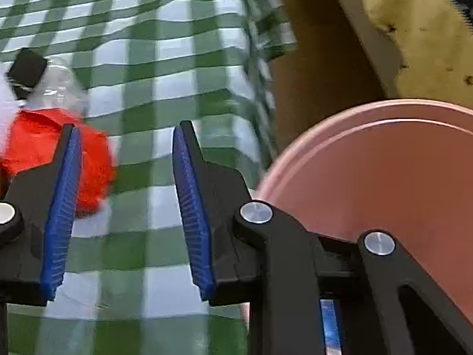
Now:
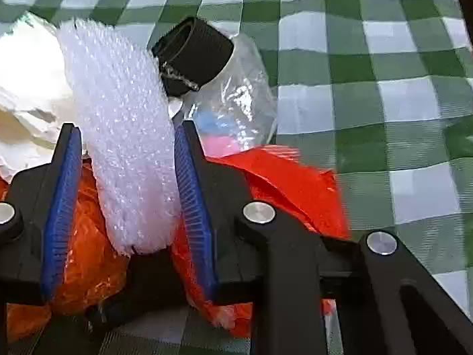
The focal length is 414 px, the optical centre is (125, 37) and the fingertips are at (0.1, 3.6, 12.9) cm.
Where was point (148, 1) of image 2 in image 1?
[17, 46]
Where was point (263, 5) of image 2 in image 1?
[91, 39]
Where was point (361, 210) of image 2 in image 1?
[129, 155]
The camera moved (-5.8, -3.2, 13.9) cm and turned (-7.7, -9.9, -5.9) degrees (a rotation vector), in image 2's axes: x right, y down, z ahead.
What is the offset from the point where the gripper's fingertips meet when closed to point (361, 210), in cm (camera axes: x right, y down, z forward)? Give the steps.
Match in image 1: (129, 155)
Lens distortion: too large to triangulate
Estimated depth ≈ 15.2 cm
Right of the camera ≈ 10.6 cm
Down from the camera ≈ 7.8 cm
From the fingertips = (right, down, depth) - fingertips = (10.6, 7.8, 15.2) - (0.1, 3.6, 12.9) = (10.5, 4.2, 2.3) cm
If I closed now, would that point be between the fingertips? no
